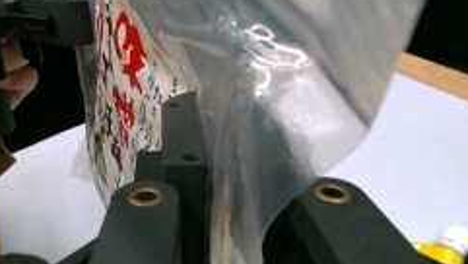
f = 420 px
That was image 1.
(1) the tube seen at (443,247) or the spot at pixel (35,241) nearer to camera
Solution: tube seen at (443,247)
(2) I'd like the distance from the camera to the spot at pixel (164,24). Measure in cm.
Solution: 11.0
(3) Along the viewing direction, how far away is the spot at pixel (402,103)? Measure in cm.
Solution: 50.9
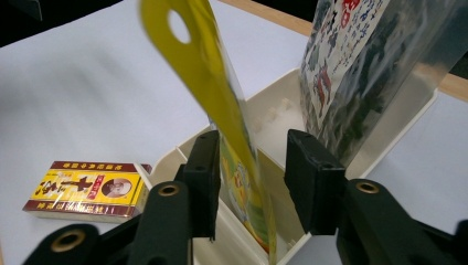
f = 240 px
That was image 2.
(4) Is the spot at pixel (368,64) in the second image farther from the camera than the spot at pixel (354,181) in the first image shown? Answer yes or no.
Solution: No
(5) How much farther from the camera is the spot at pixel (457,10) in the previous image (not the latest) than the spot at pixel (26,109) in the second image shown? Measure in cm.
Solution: 116.0
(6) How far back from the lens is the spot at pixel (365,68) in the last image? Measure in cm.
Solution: 12.8
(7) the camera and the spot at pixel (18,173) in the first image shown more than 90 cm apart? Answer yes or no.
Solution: No
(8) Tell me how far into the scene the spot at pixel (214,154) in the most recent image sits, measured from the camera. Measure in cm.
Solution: 8.5
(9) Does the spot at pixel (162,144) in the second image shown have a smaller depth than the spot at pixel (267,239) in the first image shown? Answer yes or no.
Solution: No
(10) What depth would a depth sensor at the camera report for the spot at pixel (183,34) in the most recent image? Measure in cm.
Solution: 47.9
